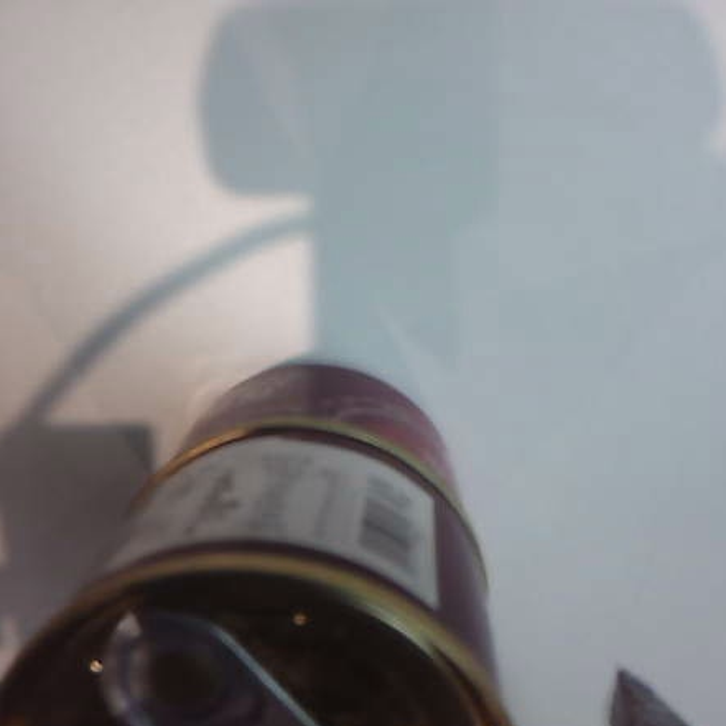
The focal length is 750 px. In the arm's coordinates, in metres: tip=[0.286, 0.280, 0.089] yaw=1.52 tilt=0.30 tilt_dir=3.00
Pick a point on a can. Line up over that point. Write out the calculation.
Can: pixel (280, 632)
Spot straight below the gripper: (306, 684)
Offset right in the image ~ -0.001 m
Offset up in the image ~ 0.018 m
Image right, in the arm's axes = (cos(yaw), sin(yaw)) = (cos(1.52), sin(1.52)) = (0.051, 0.999)
Image up, in the arm's axes = (-sin(yaw), cos(yaw)) = (-0.999, 0.051)
Move = offset right * image right + offset up * image up = -0.001 * (0.051, 0.999) + 0.018 * (-0.999, 0.051) = (-0.018, 0.000) m
Target = tip + move = (0.286, 0.280) + (-0.018, 0.000) = (0.268, 0.280) m
Length of the move = sqrt((-0.018)**2 + 0.000**2) = 0.018 m
Already lined up (within 0.02 m)? 0.018 < 0.02, so yes
